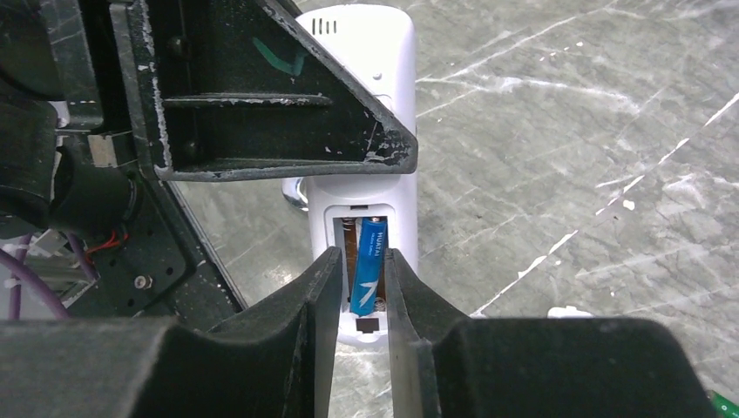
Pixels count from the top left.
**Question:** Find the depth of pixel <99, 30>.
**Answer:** In camera coordinates, pixel <99, 30> has a depth of 10 centimetres.

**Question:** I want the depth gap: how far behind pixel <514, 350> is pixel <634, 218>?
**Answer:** The depth gap between pixel <514, 350> and the farther pixel <634, 218> is 21 centimetres.

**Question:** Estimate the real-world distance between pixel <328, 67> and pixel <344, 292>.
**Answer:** As the crow flies, pixel <328, 67> to pixel <344, 292> is 9 centimetres.

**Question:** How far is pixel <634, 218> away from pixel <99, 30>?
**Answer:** The Euclidean distance from pixel <634, 218> to pixel <99, 30> measures 29 centimetres.

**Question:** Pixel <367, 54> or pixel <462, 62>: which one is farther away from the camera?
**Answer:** In terms of distance to the camera, between pixel <367, 54> and pixel <462, 62> the larger belongs to pixel <462, 62>.

